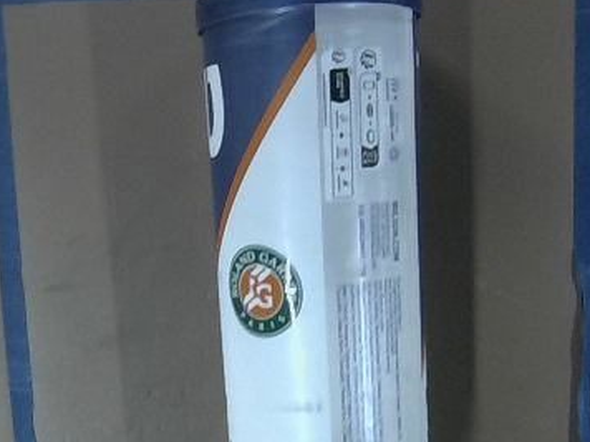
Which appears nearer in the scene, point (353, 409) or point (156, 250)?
point (353, 409)

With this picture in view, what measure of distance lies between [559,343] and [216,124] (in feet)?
0.57

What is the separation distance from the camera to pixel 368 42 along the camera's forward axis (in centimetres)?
24.3

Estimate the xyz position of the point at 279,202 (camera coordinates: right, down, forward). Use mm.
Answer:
(-5, -6, 245)

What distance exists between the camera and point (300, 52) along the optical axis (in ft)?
0.79

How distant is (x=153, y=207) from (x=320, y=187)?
0.317ft

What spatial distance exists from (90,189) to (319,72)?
0.12 meters

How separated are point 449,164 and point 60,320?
17.3 centimetres

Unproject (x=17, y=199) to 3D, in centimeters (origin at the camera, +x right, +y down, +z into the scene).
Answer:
(-11.4, -0.9, 30.9)

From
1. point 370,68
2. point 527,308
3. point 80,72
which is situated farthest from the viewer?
point 527,308

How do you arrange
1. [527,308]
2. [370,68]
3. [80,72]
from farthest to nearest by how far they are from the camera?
1. [527,308]
2. [80,72]
3. [370,68]

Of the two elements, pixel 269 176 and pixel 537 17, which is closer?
pixel 269 176

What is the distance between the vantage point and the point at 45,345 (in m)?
0.32

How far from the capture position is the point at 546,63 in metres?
0.32

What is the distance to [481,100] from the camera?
1.045ft

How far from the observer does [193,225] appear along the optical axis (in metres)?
0.32

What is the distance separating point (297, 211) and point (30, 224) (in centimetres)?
12.8

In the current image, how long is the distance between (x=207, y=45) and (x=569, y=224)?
0.17m

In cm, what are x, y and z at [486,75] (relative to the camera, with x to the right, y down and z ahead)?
(7.6, -5.8, 31.8)

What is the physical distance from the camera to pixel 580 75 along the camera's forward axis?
32.0 centimetres

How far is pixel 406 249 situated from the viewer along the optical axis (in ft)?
0.84

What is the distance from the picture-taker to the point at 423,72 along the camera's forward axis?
31.6cm
